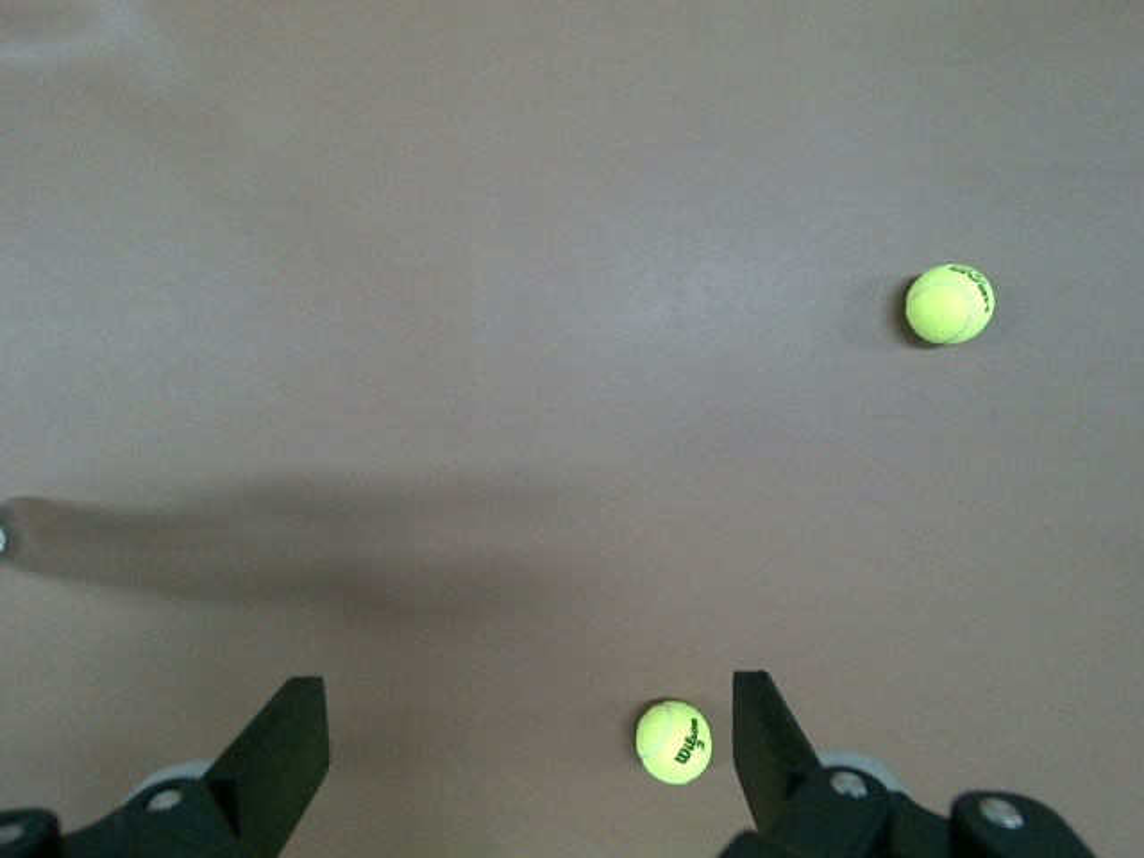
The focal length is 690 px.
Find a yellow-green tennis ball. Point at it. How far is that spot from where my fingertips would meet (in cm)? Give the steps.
Where the fingertips would meet: at (530, 683), depth ≈ 16.4 cm
Yellow-green tennis ball: at (951, 302), depth ≈ 55.9 cm
Ahead = object depth − fingertip depth = 55.9 − 16.4 = 39.5 cm
Right of the fingertips ≈ 31.6 cm
Down from the fingertips ≈ -16.5 cm
Straight-line distance = √(ahead² + right² + down²) = √(39.5² + 31.6² + (-16.5)²) = 53.2 cm
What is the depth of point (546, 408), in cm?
63.5
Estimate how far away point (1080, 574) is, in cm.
63.0
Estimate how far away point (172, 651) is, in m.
0.668
